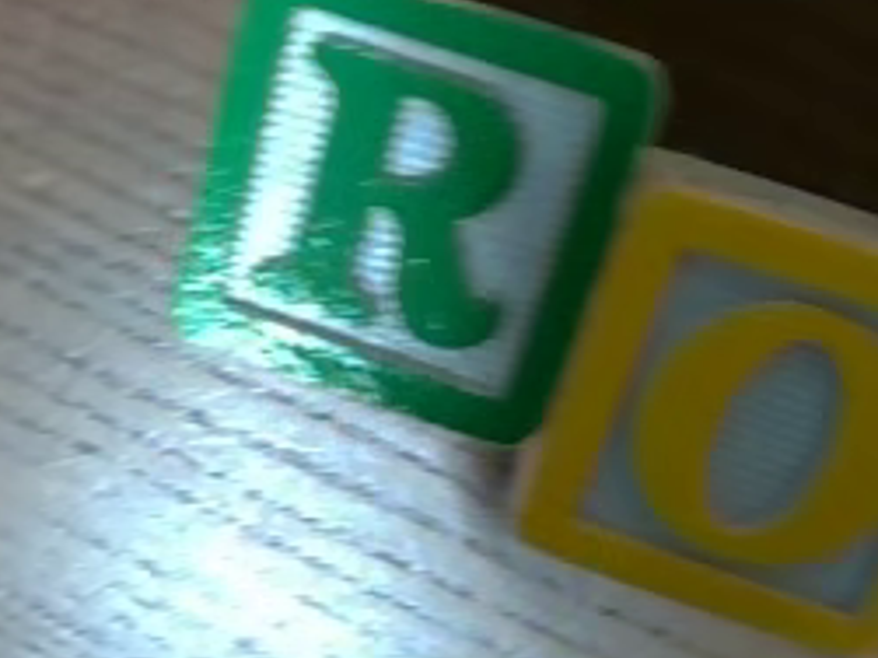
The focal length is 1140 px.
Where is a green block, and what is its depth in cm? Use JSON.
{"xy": [432, 124], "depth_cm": 8.0}
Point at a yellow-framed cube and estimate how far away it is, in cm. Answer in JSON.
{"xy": [806, 351], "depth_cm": 7.9}
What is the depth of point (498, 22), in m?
0.077
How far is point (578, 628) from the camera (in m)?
0.122
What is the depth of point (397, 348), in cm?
8.5
